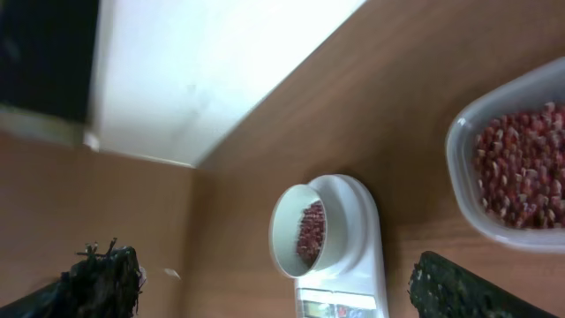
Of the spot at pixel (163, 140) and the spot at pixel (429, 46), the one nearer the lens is the spot at pixel (429, 46).
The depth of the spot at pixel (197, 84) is 70.7 centimetres.
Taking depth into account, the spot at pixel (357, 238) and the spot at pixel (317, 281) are 11.0 centimetres apart.
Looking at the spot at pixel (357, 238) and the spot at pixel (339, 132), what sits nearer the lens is the spot at pixel (357, 238).
